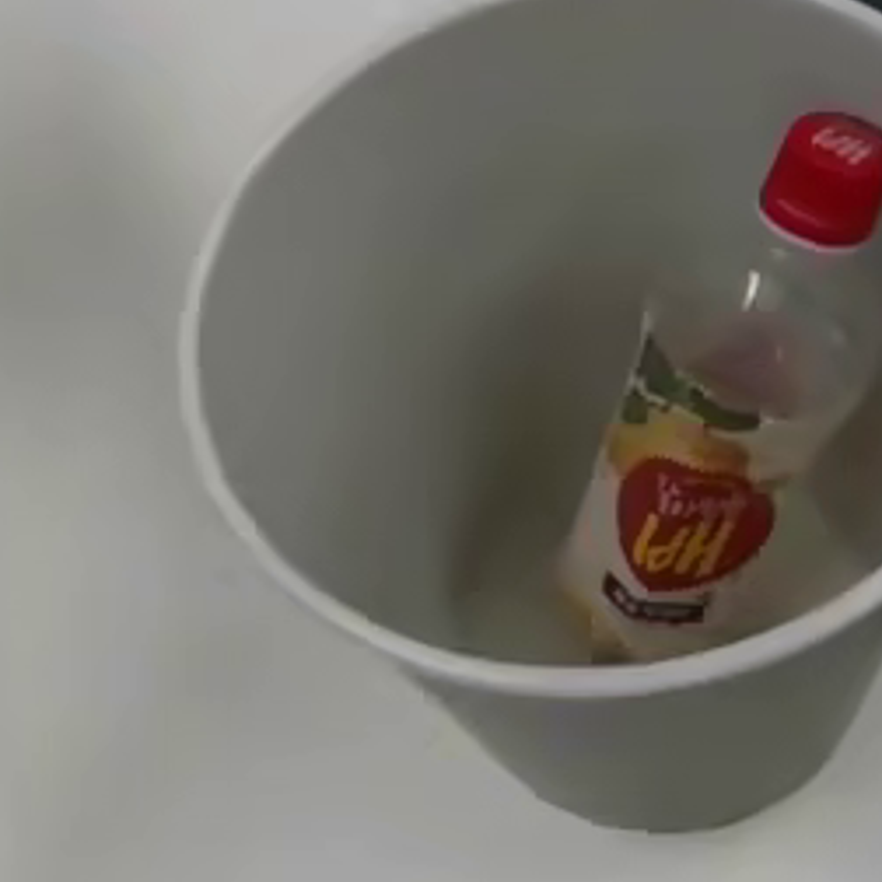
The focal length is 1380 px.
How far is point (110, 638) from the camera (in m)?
0.585
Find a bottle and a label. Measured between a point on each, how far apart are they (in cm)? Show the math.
Bottle: at (729, 390), depth ≈ 38.4 cm
Label: at (677, 491), depth ≈ 40.8 cm
Gap across the image ≈ 3.0 cm
Depth gap = 40.8 - 38.4 = 2.4 cm
Distance = sqrt(gap across the image^2 + depth gap^2) = sqrt(3.0^2 + 2.4^2) = 3.8 cm
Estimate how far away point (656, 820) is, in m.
0.463
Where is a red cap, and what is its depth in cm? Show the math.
Pixel: (824, 180)
Edge pixels: (803, 240), (856, 121)
Size in the image = sqrt((856 - 803)^2 + (240 - 121)^2) = 130 px
Physical size ≈ 3.3 cm
Depth = focal length * physical size / size in the image = 1380 * 3.3 / 130 = 35.0 cm
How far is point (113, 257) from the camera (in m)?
0.686
